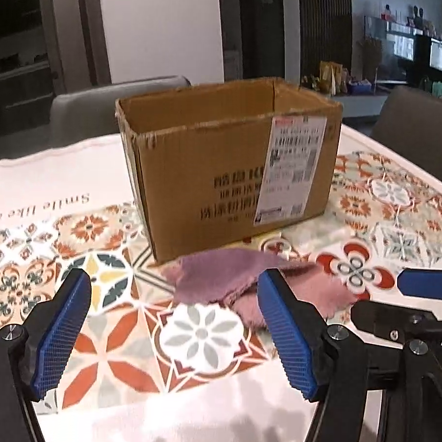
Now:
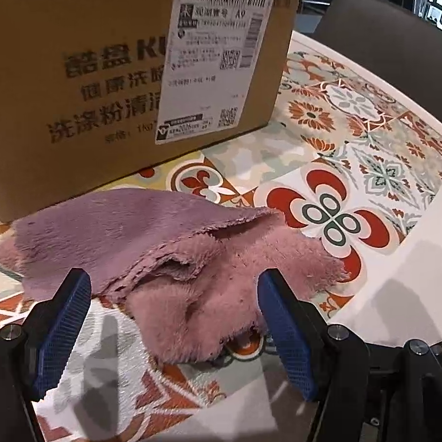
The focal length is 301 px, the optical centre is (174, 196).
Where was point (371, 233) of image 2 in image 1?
[381, 280]
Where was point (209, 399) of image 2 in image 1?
[272, 356]
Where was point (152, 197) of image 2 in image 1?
[251, 253]
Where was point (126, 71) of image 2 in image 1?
[243, 185]
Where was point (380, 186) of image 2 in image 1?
[395, 252]
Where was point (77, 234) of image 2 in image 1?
[213, 267]
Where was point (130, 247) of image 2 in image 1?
[239, 276]
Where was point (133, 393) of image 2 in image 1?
[233, 350]
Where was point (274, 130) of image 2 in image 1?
[327, 217]
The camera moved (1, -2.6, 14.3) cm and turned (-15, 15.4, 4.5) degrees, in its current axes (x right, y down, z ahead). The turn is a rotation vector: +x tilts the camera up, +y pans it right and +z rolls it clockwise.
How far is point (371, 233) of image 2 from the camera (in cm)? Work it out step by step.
In image 1: (381, 280)
Lens distortion: too large to triangulate
Depth ≈ 17.6 cm
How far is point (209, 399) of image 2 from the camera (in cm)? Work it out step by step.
In image 1: (272, 356)
Lens distortion: too large to triangulate
Depth ≈ 11.3 cm
